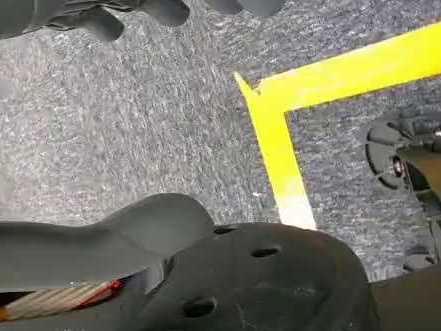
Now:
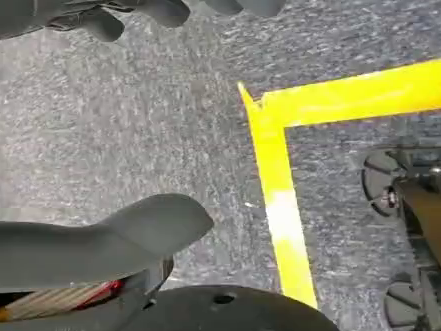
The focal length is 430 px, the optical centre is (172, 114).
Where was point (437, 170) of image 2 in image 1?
[440, 134]
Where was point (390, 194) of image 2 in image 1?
[396, 163]
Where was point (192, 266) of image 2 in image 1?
hidden
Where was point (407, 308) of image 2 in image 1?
hidden
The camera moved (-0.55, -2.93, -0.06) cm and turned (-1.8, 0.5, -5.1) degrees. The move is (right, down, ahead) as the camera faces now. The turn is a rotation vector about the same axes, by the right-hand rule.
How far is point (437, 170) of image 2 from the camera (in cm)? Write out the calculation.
Match in image 1: (440, 134)
Lens distortion: small
With the camera's turn undone = (440, 134) rotated by (1.8, -0.5, 5.1) degrees = (432, 144)
Shift in y = 144 - 170 = -26 px
Pixels from centre = 144 - 114 = 30 px
Depth = (focal length · move down - pixels from centre · move ahead) / shift = (430 · (-2.93) - 30 · (-0.06)) / (-26) = (-1259.9 - (-1.8)) / (-26) = -1258.1 / (-26) = 48.4 cm
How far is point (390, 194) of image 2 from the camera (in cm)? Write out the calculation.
Match in image 1: (396, 163)
Lens distortion: small
With the camera's turn undone = (396, 163) rotated by (1.8, -0.5, 5.1) degrees = (386, 169)
Shift in y = 169 - 194 = -25 px
Pixels from centre = 169 - 114 = 55 px
Depth = (focal length · move down - pixels from centre · move ahead) / shift = (430 · (-2.93) - 55 · (-0.06)) / (-25) = (-1259.9 - (-3.3)) / (-25) = -1256.6 / (-25) = 50.3 cm
